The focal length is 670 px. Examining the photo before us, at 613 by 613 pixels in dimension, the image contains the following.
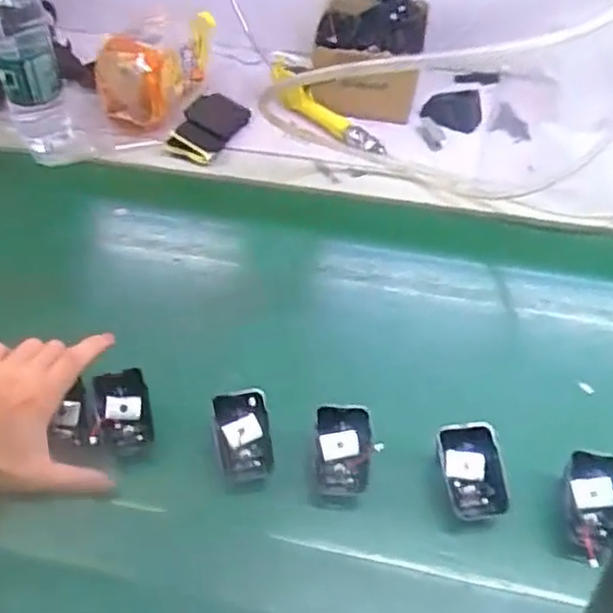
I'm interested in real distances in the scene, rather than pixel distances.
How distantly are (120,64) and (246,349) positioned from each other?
14.65 inches

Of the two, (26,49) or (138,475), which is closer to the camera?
(138,475)

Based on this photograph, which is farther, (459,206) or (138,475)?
(459,206)

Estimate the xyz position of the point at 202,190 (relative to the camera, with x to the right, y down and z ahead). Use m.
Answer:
(-0.120, -0.132, 0.764)

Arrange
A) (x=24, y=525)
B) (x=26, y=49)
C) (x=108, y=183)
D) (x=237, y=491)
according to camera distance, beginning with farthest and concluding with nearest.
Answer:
1. (x=108, y=183)
2. (x=26, y=49)
3. (x=237, y=491)
4. (x=24, y=525)

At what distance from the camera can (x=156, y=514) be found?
50.2 centimetres

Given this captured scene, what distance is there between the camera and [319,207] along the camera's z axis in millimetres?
760

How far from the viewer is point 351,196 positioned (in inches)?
29.54

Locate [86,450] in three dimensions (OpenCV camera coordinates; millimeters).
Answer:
(-178, 117, 522)

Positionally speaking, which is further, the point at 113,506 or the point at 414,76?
the point at 414,76

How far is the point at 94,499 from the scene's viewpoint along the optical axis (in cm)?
50.3

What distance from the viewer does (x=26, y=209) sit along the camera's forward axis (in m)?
0.791

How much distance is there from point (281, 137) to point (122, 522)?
1.523 feet

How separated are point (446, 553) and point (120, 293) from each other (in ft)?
1.687

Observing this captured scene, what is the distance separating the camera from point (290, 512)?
0.513 m

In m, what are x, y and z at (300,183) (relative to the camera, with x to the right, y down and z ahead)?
(-0.008, -0.139, 0.768)

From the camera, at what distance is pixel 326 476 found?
1.691ft

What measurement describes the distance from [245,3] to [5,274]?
0.693 m

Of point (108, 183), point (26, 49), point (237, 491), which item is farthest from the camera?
point (108, 183)

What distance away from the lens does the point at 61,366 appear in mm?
500

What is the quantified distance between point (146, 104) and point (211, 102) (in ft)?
0.271

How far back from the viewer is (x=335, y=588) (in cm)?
46.6

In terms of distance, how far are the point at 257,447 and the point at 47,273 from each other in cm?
44.6
